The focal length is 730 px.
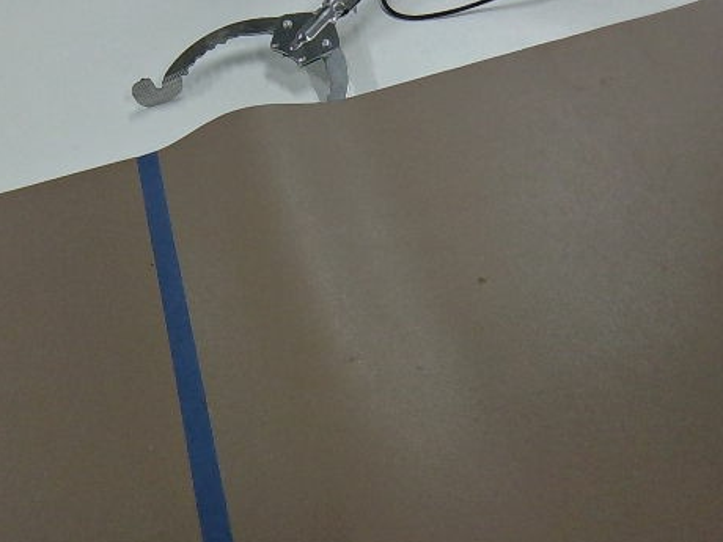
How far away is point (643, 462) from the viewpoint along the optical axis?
0.252m

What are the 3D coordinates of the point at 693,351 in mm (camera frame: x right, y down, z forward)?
(122, 29, 272)

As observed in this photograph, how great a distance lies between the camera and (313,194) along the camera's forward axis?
32.2 centimetres

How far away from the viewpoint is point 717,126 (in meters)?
0.326

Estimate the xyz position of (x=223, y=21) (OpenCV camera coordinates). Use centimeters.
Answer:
(-10.5, -19.0, 55.1)

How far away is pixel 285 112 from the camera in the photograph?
34.6 centimetres

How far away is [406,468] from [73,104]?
1.271 ft

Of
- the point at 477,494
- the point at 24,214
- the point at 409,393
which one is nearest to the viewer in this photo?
the point at 477,494

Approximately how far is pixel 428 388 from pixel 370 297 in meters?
0.045

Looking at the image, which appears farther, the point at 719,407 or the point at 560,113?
the point at 560,113

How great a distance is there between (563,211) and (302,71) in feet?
0.878

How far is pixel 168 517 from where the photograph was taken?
253mm

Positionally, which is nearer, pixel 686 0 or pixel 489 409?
pixel 489 409

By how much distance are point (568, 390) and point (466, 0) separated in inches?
14.53

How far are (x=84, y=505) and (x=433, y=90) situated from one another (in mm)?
234

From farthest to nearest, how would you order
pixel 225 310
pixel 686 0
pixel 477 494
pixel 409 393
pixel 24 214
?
pixel 686 0 → pixel 24 214 → pixel 225 310 → pixel 409 393 → pixel 477 494

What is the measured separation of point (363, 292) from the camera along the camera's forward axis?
0.295 metres

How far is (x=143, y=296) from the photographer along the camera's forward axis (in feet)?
0.989

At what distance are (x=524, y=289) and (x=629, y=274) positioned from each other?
0.042 meters

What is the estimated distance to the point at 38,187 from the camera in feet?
1.102

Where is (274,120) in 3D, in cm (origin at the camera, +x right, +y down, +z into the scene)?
(-4.1, -7.1, 34.3)

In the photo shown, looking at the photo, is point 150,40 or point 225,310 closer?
point 225,310

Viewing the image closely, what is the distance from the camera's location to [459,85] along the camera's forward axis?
1.151 feet
